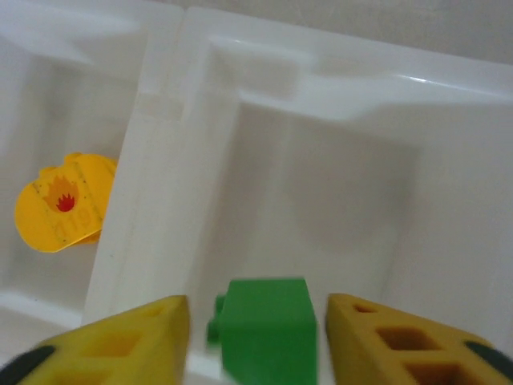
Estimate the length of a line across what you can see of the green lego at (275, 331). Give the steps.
Real size ≈ 3.0 cm
Edge pixels: (207, 331), (317, 331)
Size in pixels = 317 − 207 = 110 px
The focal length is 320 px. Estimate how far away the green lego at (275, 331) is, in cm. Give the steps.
Distance from the camera = focal length × real size / size in pixels = 320 × 3.0 / 110 = 8.7 cm
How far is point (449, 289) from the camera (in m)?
0.16
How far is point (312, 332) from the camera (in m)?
0.08
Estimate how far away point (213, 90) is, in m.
0.12
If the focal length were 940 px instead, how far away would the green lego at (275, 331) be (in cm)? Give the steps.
Distance from the camera = focal length × real size / size in pixels = 940 × 3.0 / 110 = 25.6 cm
